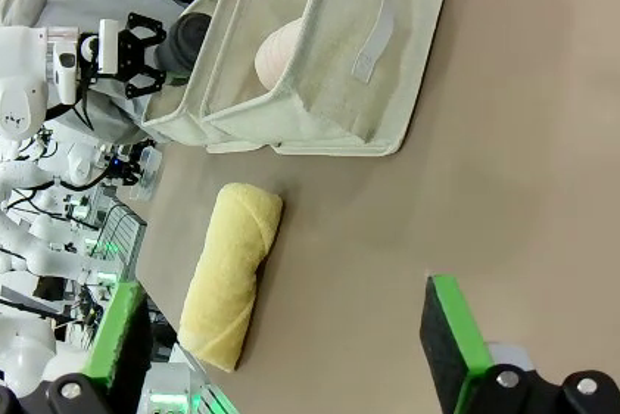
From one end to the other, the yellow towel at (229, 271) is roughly 21.5 centimetres.
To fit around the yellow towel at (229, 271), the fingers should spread 7.7 centimetres.
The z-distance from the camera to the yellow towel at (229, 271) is 59.8 centimetres.
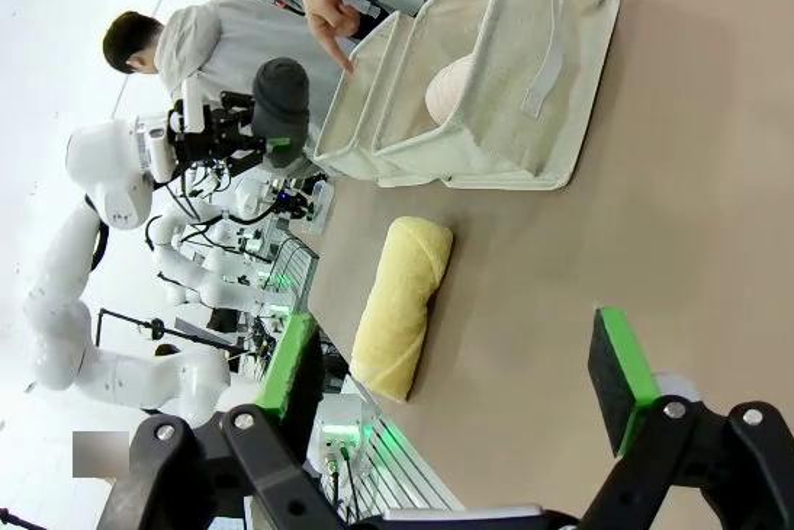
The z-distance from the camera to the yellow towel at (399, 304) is 59.8 centimetres.
